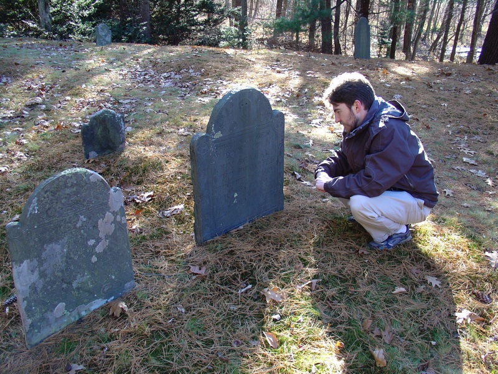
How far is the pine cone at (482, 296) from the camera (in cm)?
323.6
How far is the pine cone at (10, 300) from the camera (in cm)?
312.9
